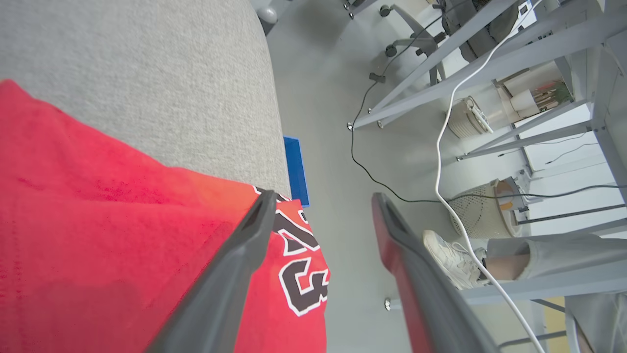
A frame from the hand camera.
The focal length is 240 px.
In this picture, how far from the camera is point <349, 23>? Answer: Roughly 52.9 inches
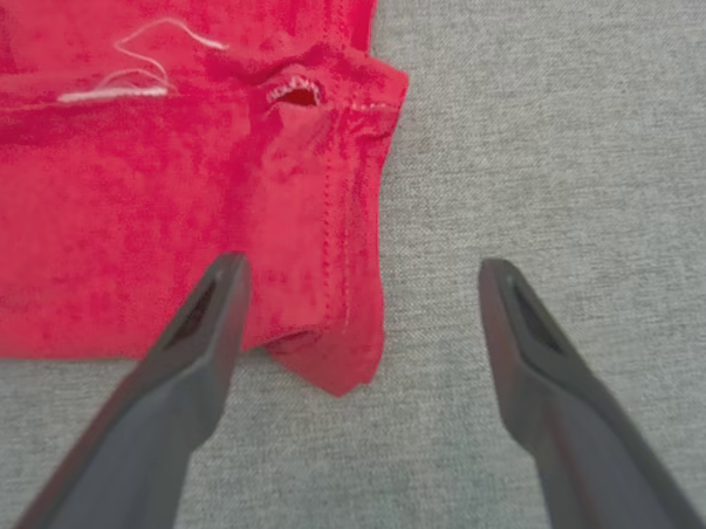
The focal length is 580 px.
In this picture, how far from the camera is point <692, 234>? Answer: Roughly 5.9 inches
